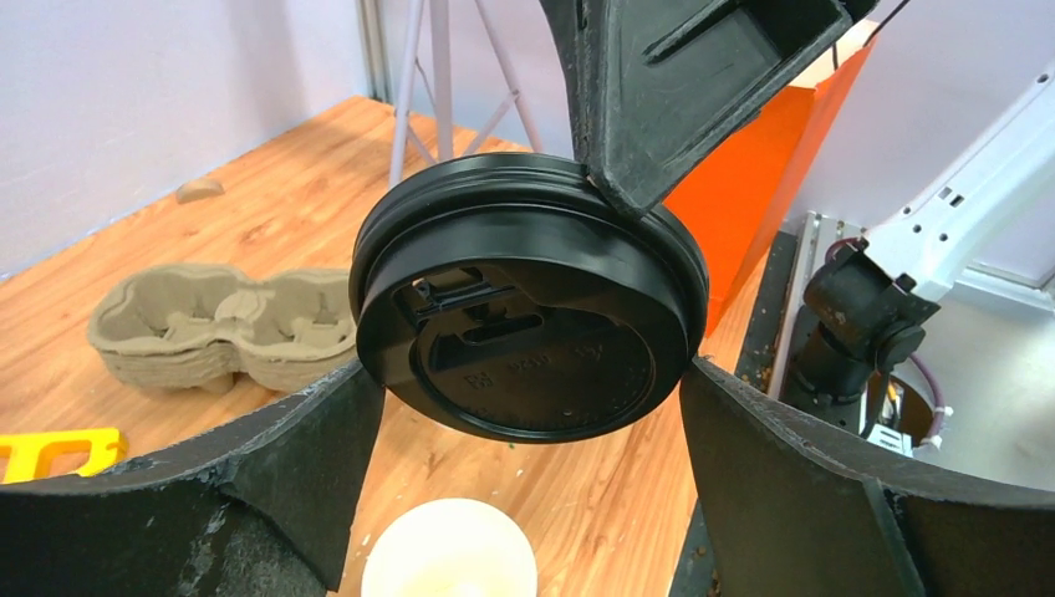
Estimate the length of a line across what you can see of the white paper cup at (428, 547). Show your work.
True span ≈ 8.4 cm
Edges: (373, 547), (530, 547)
Span in the image = 530 − 373 = 157 px
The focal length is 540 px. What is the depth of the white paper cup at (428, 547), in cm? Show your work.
Distance = focal length × true span / span in the image = 540 × 8.4 / 157 = 28.9 cm
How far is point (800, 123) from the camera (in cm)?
39.1
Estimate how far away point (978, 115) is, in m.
0.596
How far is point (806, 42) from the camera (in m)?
0.124
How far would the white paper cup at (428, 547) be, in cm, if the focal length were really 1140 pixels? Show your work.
Distance = focal length × true span / span in the image = 1140 × 8.4 / 157 = 61.0 cm
